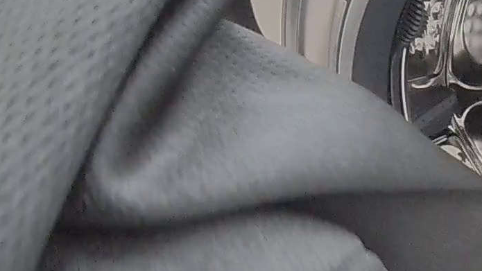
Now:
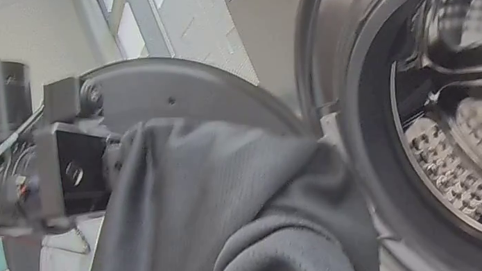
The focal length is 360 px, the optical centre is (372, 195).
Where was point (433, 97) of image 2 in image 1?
[459, 120]
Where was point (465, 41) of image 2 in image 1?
out of view
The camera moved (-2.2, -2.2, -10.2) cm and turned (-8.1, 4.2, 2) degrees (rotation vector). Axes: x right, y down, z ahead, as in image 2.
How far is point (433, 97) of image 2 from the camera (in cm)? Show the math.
Match in image 1: (459, 120)
Lens distortion: small
Without the rotation = (459, 120) rotated by (8.1, -4.2, -2) degrees = (431, 64)
Disparity in y = 64 − 97 = -33 px
Pixels from centre = 64 − 195 = -131 px
Depth = (focal length × move down − pixels from centre × move ahead) ÷ disparity = (360 × (-2.2) − (-131) × (-10.2)) ÷ (-33) = (-792 − 1336.2) ÷ (-33) = -2128.2 ÷ (-33) = 64.5 cm
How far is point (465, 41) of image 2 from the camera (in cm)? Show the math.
Match in image 1: out of view, so can't triangulate
Estimated depth ≈ 56.8 cm
